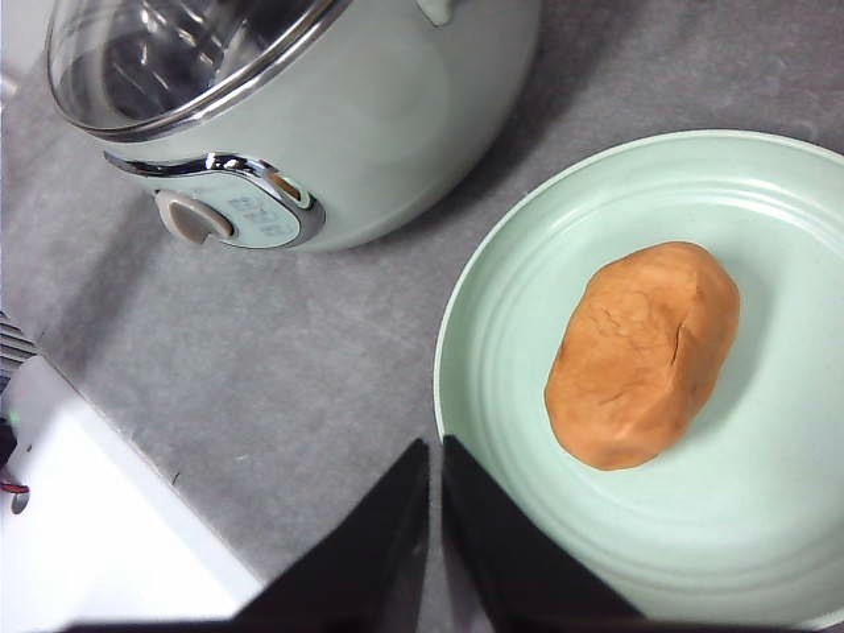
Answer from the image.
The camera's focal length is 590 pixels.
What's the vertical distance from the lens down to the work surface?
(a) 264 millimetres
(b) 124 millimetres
a
